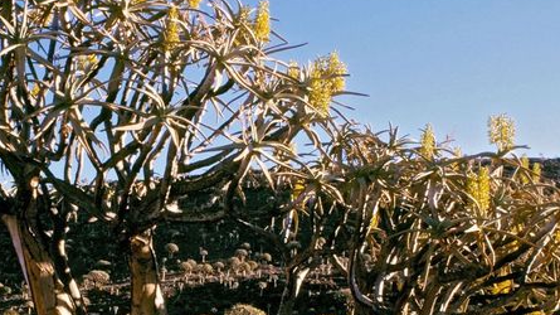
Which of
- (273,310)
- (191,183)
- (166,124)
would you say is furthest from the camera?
(273,310)

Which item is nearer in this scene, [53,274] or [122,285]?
[53,274]

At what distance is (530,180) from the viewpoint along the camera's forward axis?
641cm

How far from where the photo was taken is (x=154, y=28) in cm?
620

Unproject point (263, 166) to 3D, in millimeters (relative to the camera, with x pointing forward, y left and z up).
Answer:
(5171, 122, -70)

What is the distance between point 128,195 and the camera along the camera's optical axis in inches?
236

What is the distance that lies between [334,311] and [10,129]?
3945 cm

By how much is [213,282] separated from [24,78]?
46.0 metres

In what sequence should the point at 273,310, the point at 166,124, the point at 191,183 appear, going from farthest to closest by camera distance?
the point at 273,310, the point at 191,183, the point at 166,124

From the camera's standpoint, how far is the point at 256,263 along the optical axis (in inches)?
2224

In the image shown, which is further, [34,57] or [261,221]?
[261,221]

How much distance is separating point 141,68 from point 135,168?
88 centimetres

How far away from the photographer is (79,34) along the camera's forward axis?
6.10 metres

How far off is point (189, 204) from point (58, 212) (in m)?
27.3

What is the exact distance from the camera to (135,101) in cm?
642

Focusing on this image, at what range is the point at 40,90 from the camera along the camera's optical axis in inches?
229

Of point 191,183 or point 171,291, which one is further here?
point 171,291

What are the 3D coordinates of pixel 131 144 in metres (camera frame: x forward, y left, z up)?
(5.71, 1.21, 0.11)

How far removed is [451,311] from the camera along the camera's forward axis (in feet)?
19.3

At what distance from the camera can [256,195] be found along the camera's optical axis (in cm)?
5576

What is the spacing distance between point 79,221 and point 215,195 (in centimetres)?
151

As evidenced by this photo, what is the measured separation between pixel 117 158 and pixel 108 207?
783 mm

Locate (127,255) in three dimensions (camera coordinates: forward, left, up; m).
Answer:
(6.15, 1.35, -0.86)
